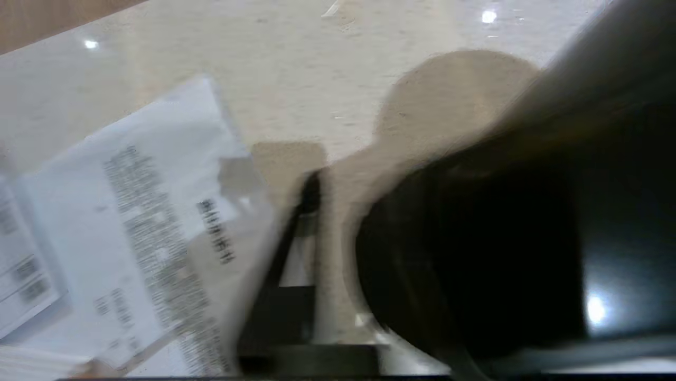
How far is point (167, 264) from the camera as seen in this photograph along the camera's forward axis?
236 mm

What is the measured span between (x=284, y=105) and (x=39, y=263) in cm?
21.2

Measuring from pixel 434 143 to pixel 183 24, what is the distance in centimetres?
21.6

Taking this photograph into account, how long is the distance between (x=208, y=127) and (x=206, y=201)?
55 mm

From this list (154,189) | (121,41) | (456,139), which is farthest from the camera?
(121,41)

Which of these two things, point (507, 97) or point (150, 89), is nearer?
point (507, 97)

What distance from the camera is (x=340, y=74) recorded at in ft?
0.800

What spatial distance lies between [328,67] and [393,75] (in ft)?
0.153

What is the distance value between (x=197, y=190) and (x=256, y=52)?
0.111 m

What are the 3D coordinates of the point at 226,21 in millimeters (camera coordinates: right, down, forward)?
(-87, -132, 266)

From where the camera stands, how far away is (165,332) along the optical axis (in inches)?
8.95

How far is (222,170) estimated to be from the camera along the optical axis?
0.795ft

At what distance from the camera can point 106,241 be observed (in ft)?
0.803

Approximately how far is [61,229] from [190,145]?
0.115 m

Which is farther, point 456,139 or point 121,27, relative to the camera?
point 121,27

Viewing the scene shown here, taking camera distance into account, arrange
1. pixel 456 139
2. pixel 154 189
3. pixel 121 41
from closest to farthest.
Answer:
pixel 456 139 < pixel 154 189 < pixel 121 41

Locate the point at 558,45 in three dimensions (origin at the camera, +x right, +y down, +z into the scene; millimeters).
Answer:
(145, -96, 225)

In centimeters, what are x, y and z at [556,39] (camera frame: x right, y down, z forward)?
(14.4, -10.1, 22.6)

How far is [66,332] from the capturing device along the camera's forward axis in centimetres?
23.6

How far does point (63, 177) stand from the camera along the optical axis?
25.9 centimetres

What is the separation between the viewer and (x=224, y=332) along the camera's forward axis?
0.221 metres

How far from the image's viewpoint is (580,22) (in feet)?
0.739

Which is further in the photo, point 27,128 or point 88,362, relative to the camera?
point 27,128
